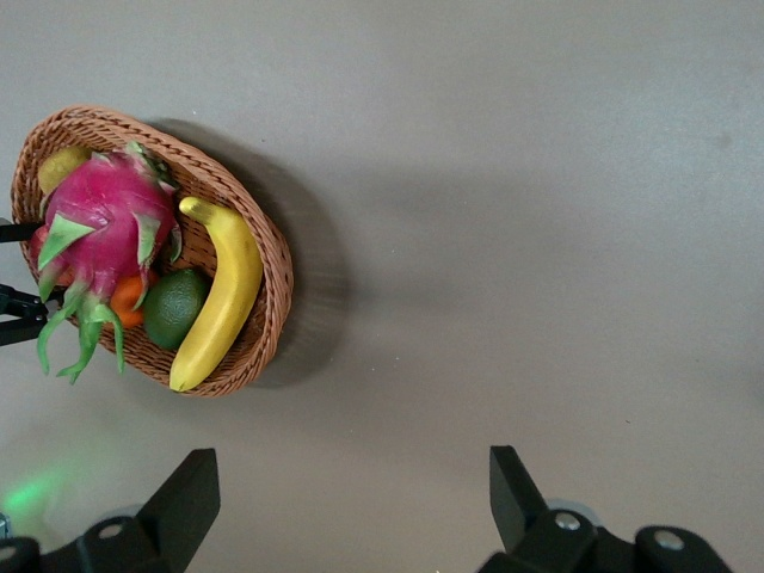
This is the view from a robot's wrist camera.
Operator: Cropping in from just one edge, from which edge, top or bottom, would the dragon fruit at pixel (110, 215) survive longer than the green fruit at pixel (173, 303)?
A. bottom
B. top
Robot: A. bottom
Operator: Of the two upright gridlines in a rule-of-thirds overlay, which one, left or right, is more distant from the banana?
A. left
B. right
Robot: B. right
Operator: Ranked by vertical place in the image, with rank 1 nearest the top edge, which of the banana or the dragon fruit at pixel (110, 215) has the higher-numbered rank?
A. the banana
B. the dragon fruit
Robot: A. the banana
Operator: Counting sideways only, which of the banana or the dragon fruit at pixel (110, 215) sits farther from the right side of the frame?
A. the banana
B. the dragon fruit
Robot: B. the dragon fruit
